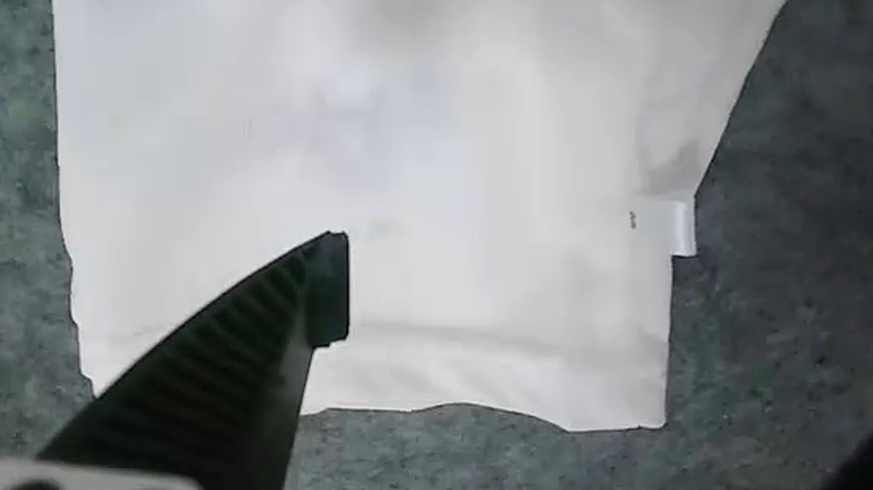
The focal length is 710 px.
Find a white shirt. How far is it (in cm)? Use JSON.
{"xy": [355, 48], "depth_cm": 16.2}
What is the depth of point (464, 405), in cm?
21.2
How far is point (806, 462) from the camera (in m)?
0.216
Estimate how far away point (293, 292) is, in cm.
11.5
